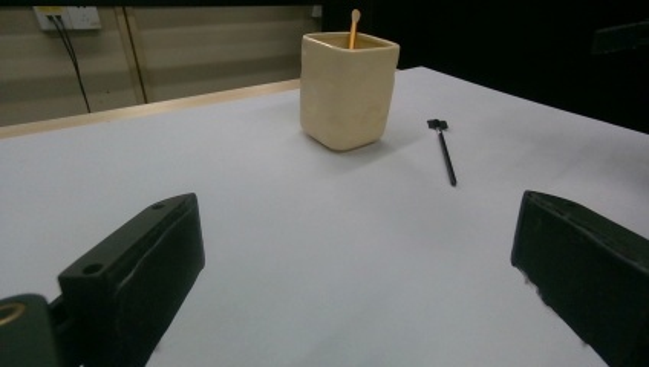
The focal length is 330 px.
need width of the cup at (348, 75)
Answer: About 9.7 cm across.
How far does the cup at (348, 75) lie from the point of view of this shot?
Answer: Depth: 31.3 cm.
